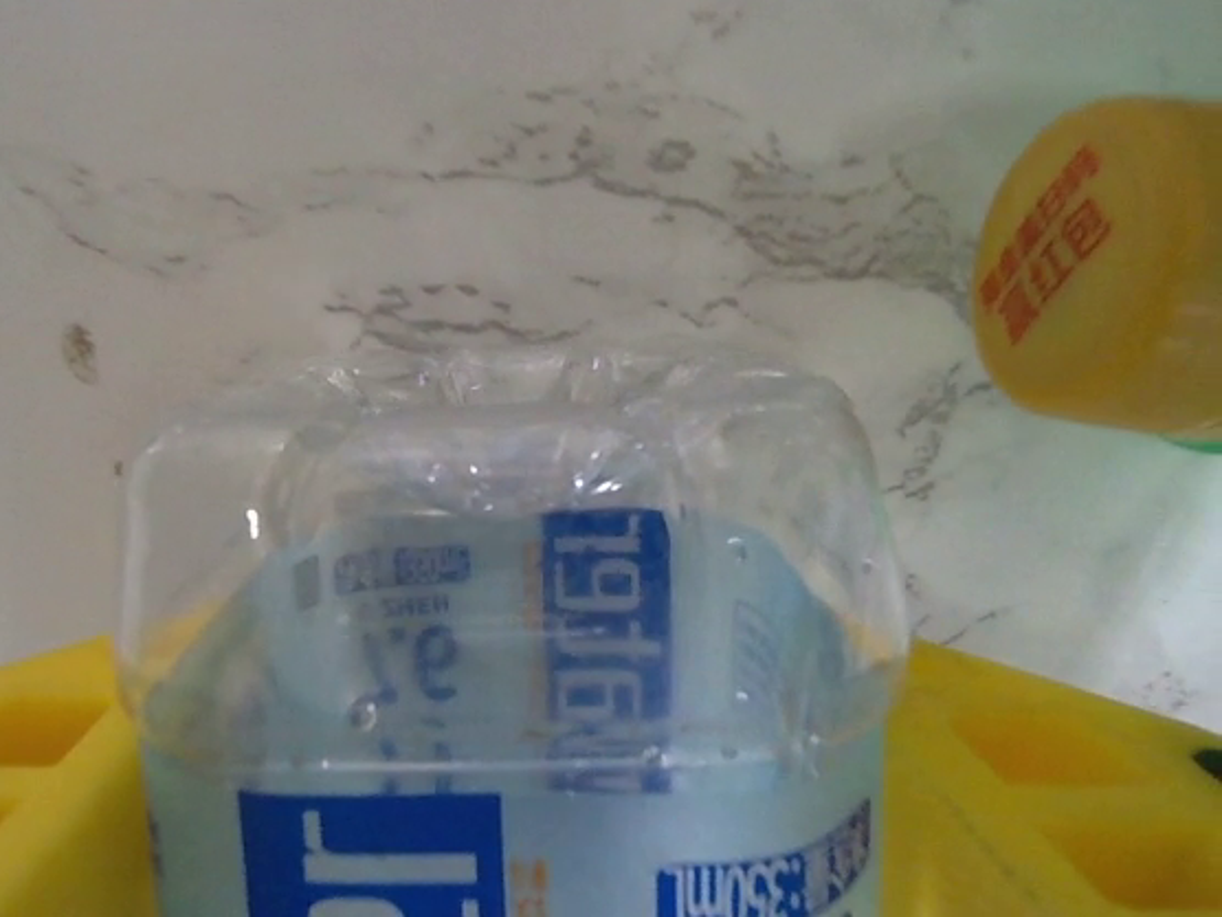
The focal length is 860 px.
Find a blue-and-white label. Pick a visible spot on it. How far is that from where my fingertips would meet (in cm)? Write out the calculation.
Where the fingertips would meet: pixel (524, 654), depth ≈ 9.5 cm
Blue-and-white label: pixel (326, 856), depth ≈ 5.7 cm
Ahead = object depth - fingertip depth = 5.7 - 9.5 = -3.8 cm
Right of the fingertips ≈ -1.4 cm
Down from the fingertips ≈ 0.2 cm
Total distance = √(ahead² + right² + down²) = √((-3.8)² + (-1.4)² + 0.2²) = 4.1 cm
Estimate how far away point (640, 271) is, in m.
0.109
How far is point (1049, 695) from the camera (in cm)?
7.2
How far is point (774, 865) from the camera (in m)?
0.057
